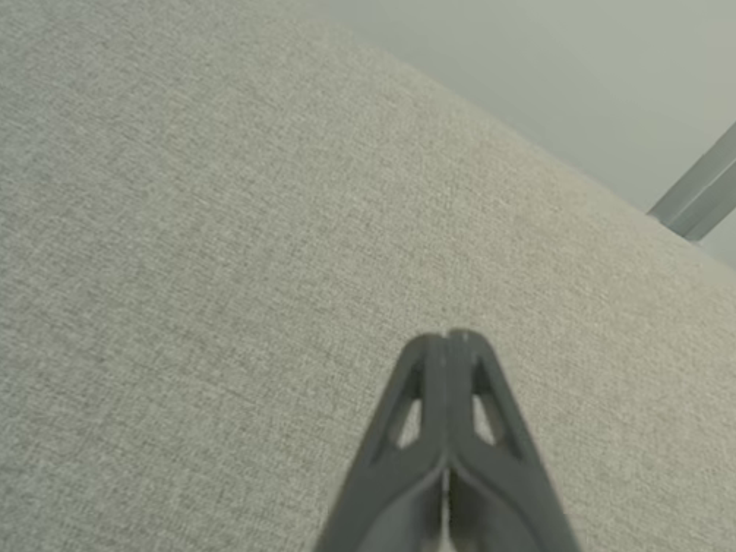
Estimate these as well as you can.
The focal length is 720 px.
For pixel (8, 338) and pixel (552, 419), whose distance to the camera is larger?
Pixel (552, 419)
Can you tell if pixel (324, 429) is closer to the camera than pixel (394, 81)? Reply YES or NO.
YES
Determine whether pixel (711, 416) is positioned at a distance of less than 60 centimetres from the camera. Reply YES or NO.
YES
